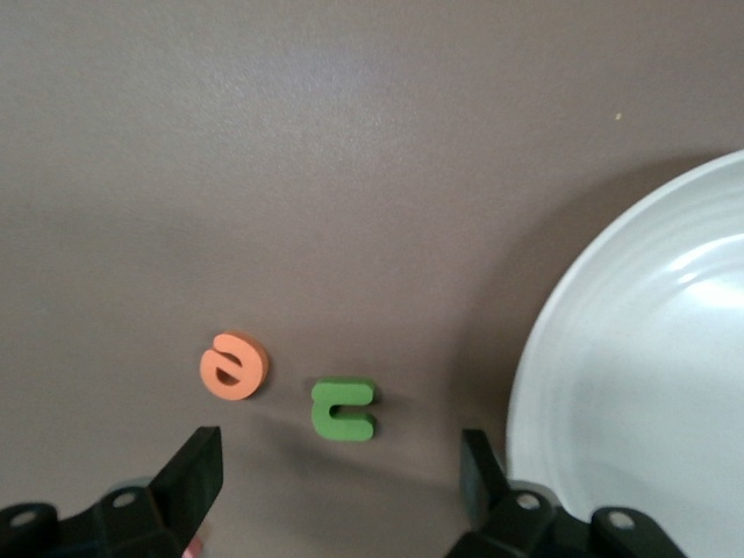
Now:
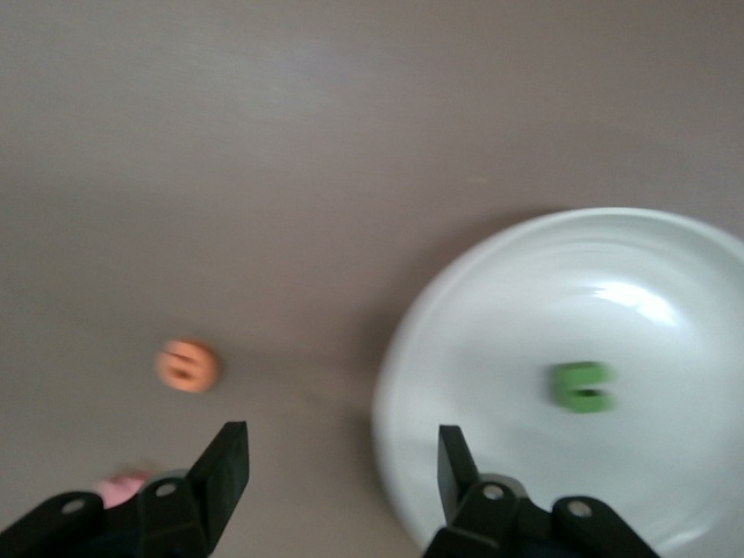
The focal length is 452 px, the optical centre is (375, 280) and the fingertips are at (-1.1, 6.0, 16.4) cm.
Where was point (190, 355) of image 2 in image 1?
[234, 351]
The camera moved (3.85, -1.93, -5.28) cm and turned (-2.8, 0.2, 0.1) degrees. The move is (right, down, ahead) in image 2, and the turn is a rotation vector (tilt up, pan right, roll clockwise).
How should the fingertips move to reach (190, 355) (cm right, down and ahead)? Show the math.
In image 1: (234, 351)
Lens distortion: small
Without the rotation = (234, 351) rotated by (2.8, -0.2, -0.1) degrees = (233, 329)
Disparity in x = 233 − 190 = 43 px
Pixels from centre = 233 − 375 = -142 px
Depth = (focal length × move right − pixels from centre × move ahead) / disparity = (452 × 3.85 − (-142) × (-5.28)) / 43 = (1740.2 − 749.76) / 43 = 990.44 / 43 = 23.0 cm
Right of the camera = (x − centre x) × depth / focal length = (190 − 375) × 23.0 / 452 = -9.4 cm
Down from the camera = (y − centre y) × depth / focal length = (355 − 280) × 23.0 / 452 = 3.8 cm
Offset = (right, down, depth) − fingertips = (-9.4, 3.8, 23.0) − (-1.1, 6.0, 16.4) = (-8.3, -2.2, 6.6) cm
Would the fingertips close on that exact spot? no
